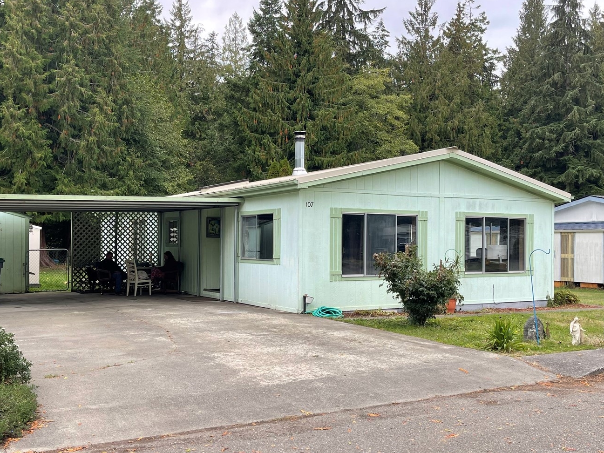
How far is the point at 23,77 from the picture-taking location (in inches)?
1034

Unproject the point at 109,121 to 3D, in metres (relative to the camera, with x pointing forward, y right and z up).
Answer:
(28.01, -8.34, 4.53)

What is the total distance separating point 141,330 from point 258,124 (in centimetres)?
2241

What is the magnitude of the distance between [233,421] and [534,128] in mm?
35688

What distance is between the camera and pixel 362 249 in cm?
1299

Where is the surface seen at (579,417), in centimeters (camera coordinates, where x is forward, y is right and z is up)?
(560, 241, -166)

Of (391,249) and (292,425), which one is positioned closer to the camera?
(292,425)

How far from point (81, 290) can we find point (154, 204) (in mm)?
5373

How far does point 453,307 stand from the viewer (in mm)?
13655

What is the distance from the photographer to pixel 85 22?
93.4ft

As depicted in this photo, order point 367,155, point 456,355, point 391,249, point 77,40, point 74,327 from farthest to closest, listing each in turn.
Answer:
point 367,155, point 77,40, point 391,249, point 74,327, point 456,355

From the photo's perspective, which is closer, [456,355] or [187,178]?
[456,355]

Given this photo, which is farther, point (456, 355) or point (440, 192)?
point (440, 192)

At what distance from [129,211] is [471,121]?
25076 millimetres

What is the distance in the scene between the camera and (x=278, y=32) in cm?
3287

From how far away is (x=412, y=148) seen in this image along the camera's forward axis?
3443 centimetres

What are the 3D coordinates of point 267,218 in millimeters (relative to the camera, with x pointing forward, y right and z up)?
(13518, -731, 164)

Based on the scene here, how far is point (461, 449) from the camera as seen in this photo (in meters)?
4.73

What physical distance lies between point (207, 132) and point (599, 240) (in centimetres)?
2126

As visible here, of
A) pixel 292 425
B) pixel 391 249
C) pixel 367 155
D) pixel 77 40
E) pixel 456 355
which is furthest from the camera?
pixel 367 155

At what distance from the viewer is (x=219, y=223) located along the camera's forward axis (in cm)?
1576

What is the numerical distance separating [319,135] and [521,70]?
18198 mm

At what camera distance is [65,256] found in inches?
1273
